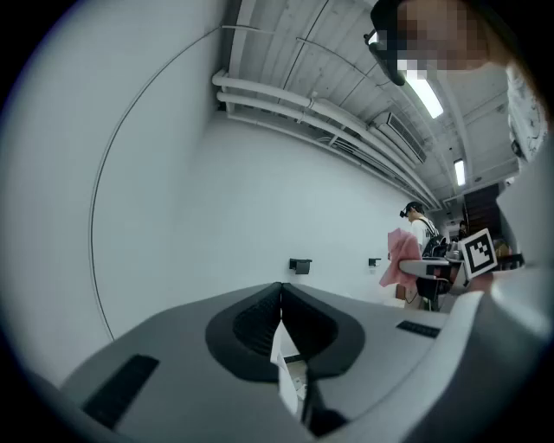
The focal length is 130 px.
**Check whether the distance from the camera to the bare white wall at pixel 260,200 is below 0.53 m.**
no

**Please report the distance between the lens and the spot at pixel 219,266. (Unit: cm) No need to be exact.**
98 cm

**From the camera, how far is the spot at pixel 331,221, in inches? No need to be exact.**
54 in

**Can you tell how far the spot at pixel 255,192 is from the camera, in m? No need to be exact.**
1.19 m

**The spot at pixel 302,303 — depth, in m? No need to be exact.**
0.08 m

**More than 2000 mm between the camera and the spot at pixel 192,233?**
no

